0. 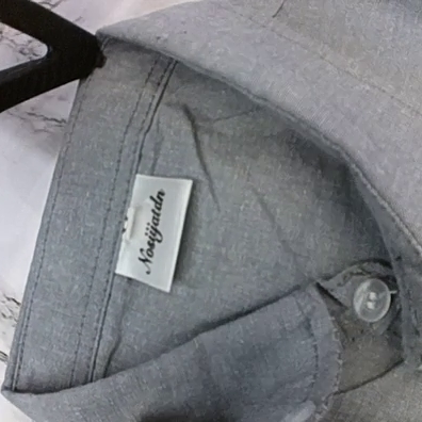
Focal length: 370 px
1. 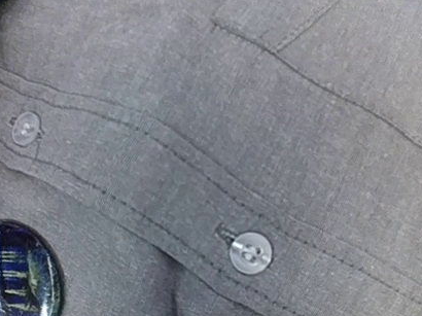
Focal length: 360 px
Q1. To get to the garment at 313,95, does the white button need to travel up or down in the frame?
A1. up

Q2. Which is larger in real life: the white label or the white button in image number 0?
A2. white label

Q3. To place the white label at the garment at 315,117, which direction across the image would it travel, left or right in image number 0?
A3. right

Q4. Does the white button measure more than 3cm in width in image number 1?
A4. no

